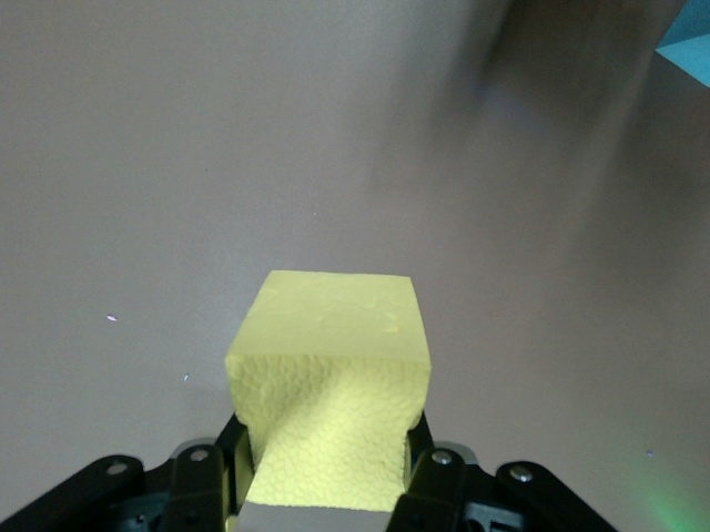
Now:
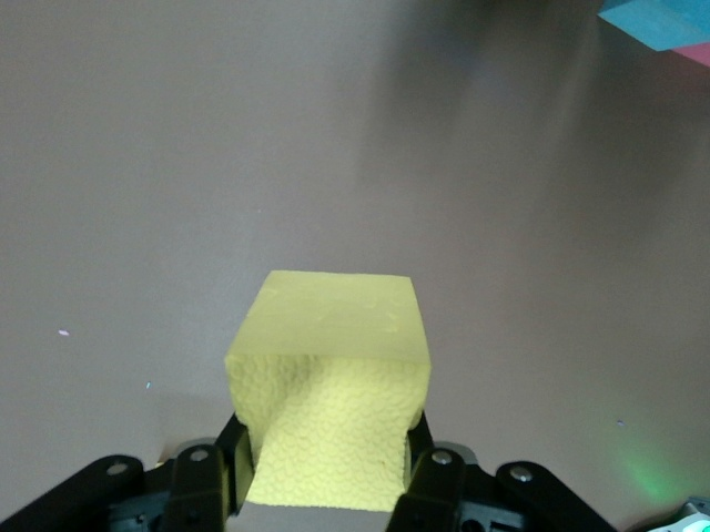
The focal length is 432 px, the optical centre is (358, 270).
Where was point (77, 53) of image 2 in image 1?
[163, 53]
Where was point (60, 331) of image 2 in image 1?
[108, 317]
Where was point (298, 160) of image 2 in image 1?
[358, 167]
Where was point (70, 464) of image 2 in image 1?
[99, 451]
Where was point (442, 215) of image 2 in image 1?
[490, 231]
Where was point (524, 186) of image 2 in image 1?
[571, 209]
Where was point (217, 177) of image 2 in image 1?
[279, 178]
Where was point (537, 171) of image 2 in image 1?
[585, 195]
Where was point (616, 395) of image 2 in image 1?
[647, 424]
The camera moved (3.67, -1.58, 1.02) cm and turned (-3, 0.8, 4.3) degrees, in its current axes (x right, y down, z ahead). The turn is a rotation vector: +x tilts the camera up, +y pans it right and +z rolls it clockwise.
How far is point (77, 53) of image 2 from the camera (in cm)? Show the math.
In image 1: (163, 53)
Lens distortion: small
Corrected for the turn = (163, 53) rotated by (3, -0.8, -4.3) degrees = (133, 38)
Disparity in x = 133 - 77 = 56 px
Pixels from centre = 133 - 358 = -225 px
Depth = (focal length × move right - pixels from centre × move ahead) / disparity = (432 × 3.67 - (-225) × 1.02) / 56 = (1585.44 - (-229.5)) / 56 = 1814.94 / 56 = 32.4 cm
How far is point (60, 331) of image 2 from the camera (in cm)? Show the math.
In image 1: (108, 317)
Lens distortion: small
Corrected for the turn = (108, 317) rotated by (3, -0.8, -4.3) degrees = (105, 313)
Disparity in x = 105 - 60 = 45 px
Pixels from centre = 105 - 358 = -253 px
Depth = (focal length × move right - pixels from centre × move ahead) / disparity = (432 × 3.67 - (-253) × 1.02) / 45 = (1585.44 - (-258.06)) / 45 = 1843.5 / 45 = 41.0 cm
